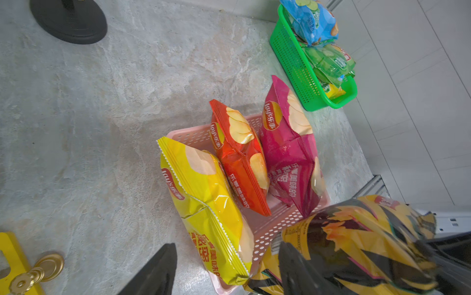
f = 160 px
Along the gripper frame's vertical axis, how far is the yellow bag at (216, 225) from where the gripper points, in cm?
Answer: Down: 5 centimeters.
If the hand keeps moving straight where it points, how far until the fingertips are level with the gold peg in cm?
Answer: About 7 centimeters.
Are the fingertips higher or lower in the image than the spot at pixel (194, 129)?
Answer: Lower.
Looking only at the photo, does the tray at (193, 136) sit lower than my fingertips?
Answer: No.
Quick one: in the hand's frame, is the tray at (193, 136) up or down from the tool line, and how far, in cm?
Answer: Down: 2 centimeters.
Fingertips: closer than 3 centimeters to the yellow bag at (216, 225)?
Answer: No.
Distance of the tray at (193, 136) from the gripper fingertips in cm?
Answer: About 23 centimeters.
